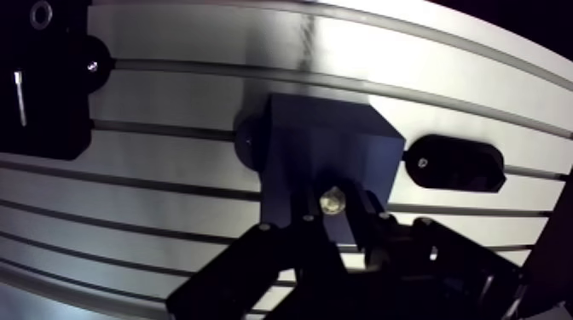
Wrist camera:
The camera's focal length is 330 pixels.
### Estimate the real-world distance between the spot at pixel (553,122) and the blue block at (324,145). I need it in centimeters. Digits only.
26.4

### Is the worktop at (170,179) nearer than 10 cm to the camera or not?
Nope

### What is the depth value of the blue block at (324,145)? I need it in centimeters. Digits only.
17.0

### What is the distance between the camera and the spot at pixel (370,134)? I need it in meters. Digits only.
0.171

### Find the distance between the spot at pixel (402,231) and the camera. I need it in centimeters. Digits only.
12.5

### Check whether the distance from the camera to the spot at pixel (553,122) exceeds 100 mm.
Yep

